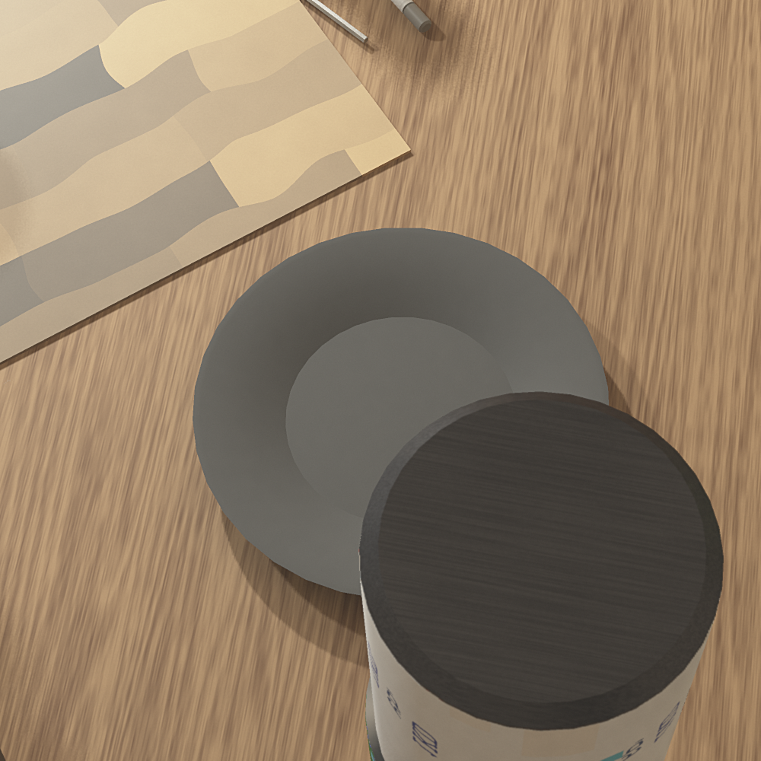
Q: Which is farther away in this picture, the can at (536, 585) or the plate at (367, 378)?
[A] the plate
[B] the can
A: A
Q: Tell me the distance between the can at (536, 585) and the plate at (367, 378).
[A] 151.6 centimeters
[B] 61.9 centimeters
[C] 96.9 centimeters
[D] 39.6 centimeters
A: D
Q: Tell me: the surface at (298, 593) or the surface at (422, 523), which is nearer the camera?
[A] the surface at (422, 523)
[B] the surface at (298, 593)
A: A
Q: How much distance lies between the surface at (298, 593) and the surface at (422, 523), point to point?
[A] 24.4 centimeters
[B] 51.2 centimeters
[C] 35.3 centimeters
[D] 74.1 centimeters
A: C
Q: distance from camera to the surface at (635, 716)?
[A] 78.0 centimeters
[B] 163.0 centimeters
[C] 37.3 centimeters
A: C
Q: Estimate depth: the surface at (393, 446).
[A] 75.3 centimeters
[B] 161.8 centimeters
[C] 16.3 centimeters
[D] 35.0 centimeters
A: A
